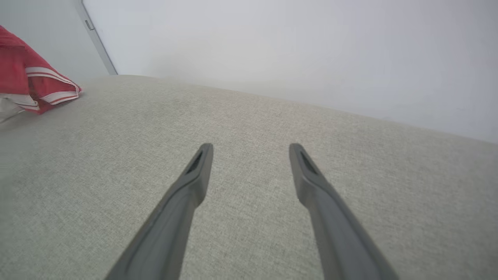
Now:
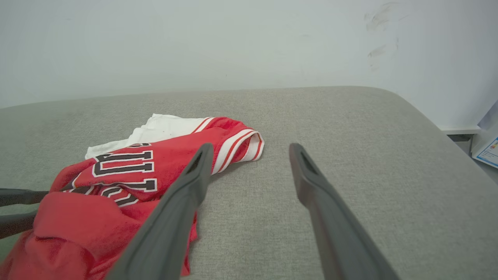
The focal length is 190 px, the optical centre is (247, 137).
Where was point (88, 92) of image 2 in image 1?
[193, 76]
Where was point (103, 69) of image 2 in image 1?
[214, 56]
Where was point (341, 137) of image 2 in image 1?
out of view
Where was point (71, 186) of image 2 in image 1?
hidden
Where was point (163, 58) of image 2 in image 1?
[281, 56]
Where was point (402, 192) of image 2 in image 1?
out of view
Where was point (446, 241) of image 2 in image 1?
out of view
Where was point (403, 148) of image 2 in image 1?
out of view
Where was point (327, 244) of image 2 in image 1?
on the gripper
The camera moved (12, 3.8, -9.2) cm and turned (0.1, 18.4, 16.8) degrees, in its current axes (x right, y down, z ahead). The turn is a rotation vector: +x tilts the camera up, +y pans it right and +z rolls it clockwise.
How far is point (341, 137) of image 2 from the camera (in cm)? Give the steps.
In image 1: out of view, so can't triangulate
Estimated depth ≈ 28.5 cm
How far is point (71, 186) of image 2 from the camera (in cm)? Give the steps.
In image 1: hidden, so can't triangulate
Estimated depth ≈ 18.4 cm
